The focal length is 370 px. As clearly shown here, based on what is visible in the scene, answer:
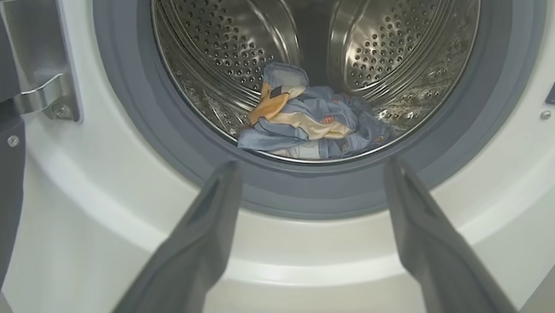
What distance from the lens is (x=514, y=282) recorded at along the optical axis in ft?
1.238

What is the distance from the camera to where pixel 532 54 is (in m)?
0.239

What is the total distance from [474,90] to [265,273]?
26.3 centimetres

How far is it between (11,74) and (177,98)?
0.382 feet

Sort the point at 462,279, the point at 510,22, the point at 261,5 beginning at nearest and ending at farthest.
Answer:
the point at 462,279, the point at 510,22, the point at 261,5

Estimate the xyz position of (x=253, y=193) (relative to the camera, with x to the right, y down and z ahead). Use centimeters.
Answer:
(-2.0, 3.3, 33.9)

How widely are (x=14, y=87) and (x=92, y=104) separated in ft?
0.178

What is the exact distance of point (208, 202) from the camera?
89 millimetres

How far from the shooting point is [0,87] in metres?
0.217

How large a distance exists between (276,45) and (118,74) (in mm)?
350

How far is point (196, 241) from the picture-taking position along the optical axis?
0.080m

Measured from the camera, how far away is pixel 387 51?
574mm

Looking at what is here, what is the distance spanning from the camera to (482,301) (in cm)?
5.6

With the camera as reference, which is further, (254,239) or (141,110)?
(254,239)

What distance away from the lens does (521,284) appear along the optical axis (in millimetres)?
379

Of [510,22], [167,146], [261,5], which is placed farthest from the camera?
[261,5]

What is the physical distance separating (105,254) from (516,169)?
1.233ft

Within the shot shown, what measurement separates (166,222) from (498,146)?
30.2 centimetres

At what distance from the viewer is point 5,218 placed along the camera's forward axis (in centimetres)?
25.2

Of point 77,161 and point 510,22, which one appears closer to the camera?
point 510,22

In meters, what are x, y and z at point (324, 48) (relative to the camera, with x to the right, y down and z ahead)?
(0.078, -0.176, 0.573)

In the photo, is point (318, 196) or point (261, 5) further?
point (261, 5)

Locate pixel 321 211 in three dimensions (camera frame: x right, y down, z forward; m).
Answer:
(0.042, 0.051, 0.345)
